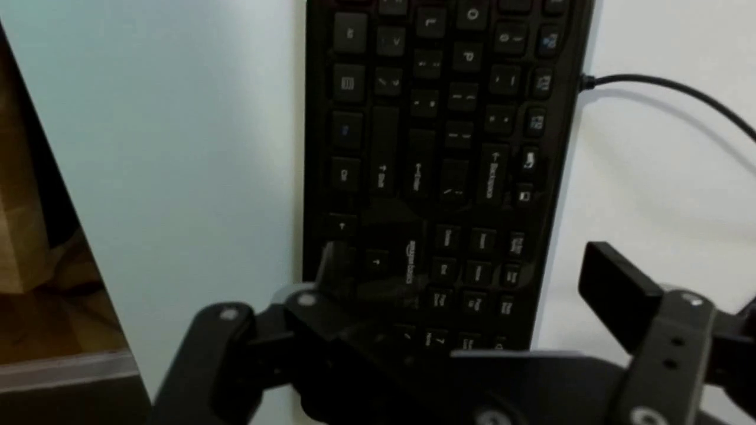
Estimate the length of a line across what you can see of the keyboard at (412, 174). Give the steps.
True size ≈ 13.4 cm
Edges: (304, 173), (561, 177)
Apparent size = √((561 - 304)² + (177 - 173)²) = 257 px
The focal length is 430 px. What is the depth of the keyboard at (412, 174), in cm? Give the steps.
Distance from the camera = focal length · true size / apparent size = 430 · 13.4 / 257 = 22.4 cm
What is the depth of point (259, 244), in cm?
26.6
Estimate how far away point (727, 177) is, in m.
0.227
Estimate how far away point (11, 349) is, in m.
1.216
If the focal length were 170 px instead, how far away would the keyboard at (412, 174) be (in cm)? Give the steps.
Distance from the camera = focal length · true size / apparent size = 170 · 13.4 / 257 = 8.9 cm
